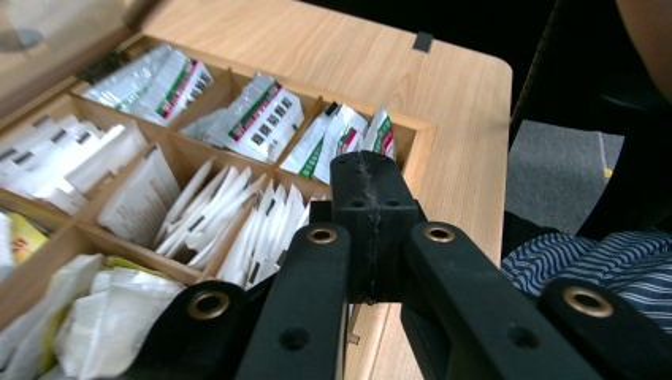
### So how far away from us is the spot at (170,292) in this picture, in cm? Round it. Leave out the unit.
15

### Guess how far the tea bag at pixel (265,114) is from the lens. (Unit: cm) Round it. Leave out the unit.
22

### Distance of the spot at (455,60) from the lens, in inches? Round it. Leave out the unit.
17

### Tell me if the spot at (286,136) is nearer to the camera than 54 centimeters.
Yes.

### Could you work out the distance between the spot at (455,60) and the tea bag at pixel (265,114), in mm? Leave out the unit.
305

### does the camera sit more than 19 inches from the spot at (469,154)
No.

